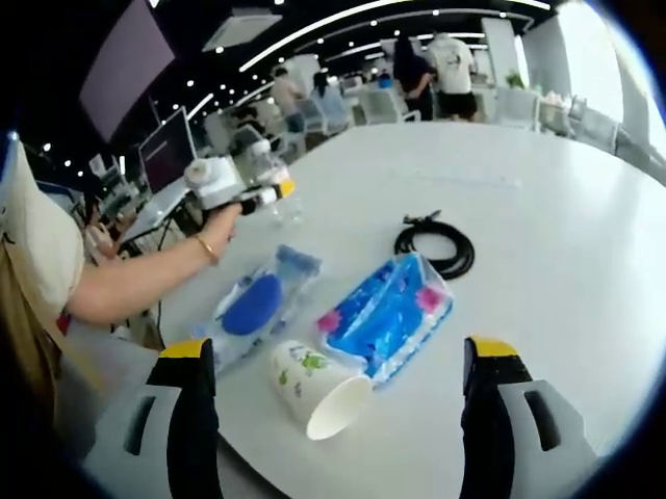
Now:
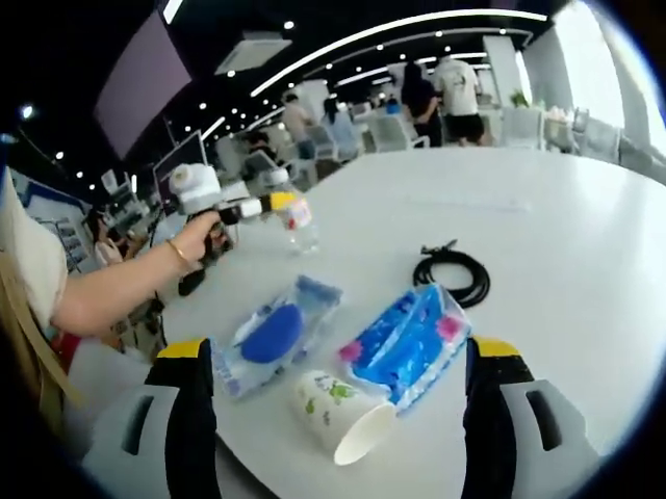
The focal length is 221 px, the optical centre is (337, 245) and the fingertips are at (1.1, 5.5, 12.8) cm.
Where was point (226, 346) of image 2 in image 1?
[208, 320]
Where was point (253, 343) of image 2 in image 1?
[233, 315]
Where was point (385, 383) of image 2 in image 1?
[361, 354]
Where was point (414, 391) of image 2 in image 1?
[392, 364]
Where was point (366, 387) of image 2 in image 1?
[341, 358]
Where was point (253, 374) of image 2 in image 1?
[233, 347]
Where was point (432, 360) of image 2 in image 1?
[411, 332]
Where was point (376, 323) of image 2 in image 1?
[354, 293]
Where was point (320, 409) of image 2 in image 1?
[292, 380]
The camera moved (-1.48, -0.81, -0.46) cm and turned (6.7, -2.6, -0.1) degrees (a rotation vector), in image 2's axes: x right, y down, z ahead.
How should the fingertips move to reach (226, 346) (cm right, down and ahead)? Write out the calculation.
In image 1: (208, 320)
Lens distortion: too large to triangulate
Depth ≈ 28.3 cm
Right of the camera ≈ -17.1 cm
Down from the camera ≈ 15.6 cm
From the fingertips = (right, down, depth) − fingertips = (-17.1, 15.6, 28.3) − (1.1, 5.5, 12.8) = (-18.2, 10.1, 15.5) cm
Between the fingers? no
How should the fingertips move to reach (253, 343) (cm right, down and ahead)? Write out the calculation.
In image 1: (233, 315)
Lens distortion: too large to triangulate
Depth ≈ 27.4 cm
Right of the camera ≈ -11.9 cm
Down from the camera ≈ 13.9 cm
From the fingertips = (right, down, depth) − fingertips = (-11.9, 13.9, 27.4) − (1.1, 5.5, 12.8) = (-13.0, 8.4, 14.6) cm
Between the fingers? no
